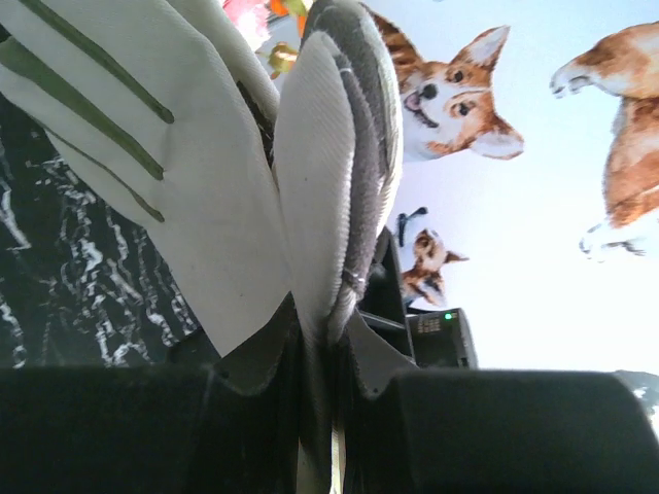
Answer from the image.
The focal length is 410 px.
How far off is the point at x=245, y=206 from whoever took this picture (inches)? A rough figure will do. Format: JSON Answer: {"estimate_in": 6}
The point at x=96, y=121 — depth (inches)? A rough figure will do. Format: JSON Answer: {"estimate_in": 7}
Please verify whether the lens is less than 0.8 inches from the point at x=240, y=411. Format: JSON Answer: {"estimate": false}
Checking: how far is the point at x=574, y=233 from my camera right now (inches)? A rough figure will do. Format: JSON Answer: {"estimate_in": 24}
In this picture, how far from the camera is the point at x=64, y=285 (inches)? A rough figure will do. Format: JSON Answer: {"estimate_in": 20}
